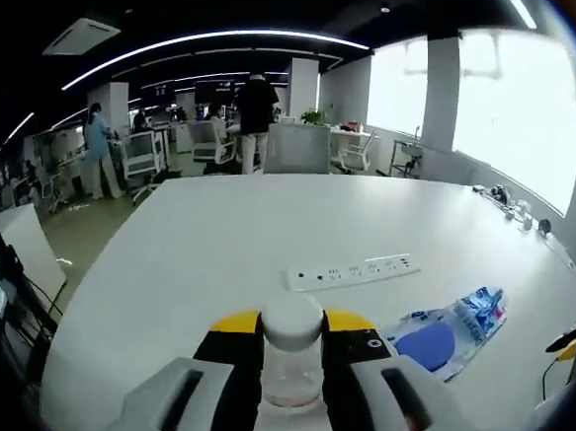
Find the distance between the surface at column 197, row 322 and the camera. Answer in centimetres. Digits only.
25.7

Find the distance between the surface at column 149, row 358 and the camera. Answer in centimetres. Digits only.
18.5

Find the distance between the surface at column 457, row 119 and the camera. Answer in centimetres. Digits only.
174.8

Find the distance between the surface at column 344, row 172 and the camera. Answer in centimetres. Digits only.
274.9

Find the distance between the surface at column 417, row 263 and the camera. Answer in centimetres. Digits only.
38.5

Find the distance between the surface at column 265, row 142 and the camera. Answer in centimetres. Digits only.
245.3

